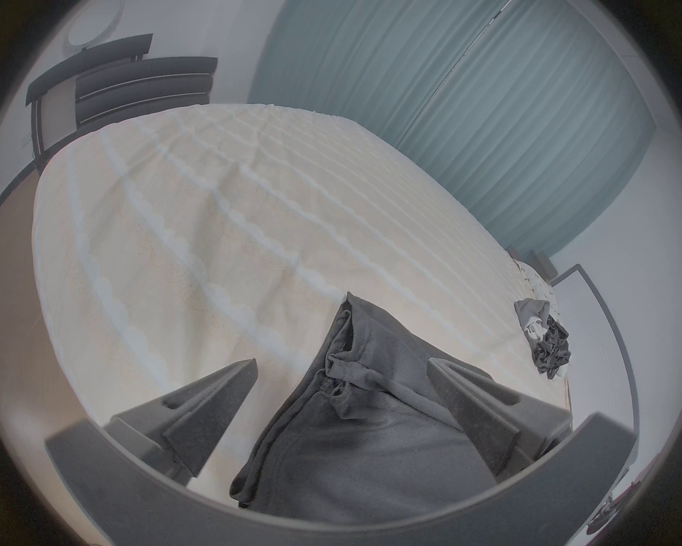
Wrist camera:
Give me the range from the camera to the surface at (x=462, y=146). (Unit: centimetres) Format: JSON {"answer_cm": 106.6}
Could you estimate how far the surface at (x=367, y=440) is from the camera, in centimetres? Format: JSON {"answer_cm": 11.0}
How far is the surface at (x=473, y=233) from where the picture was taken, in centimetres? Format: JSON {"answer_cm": 72.7}
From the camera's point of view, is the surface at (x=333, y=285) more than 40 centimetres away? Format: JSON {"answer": false}
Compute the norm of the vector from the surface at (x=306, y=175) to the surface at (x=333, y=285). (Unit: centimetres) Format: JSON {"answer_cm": 22.3}
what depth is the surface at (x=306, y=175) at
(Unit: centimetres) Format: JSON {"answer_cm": 30.7}
